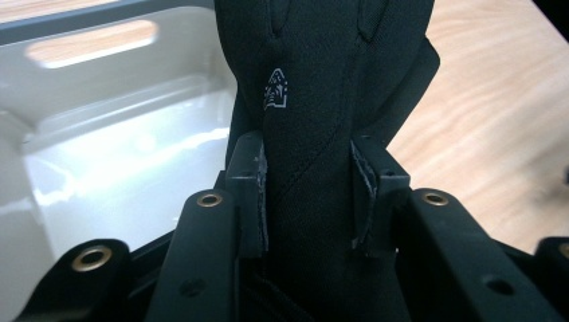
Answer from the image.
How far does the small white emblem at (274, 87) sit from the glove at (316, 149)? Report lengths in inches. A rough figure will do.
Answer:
1
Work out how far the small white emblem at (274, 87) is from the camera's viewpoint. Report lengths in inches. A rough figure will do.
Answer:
4
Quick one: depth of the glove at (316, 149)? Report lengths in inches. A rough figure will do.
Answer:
4
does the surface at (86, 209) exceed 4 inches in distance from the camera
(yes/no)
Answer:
Yes
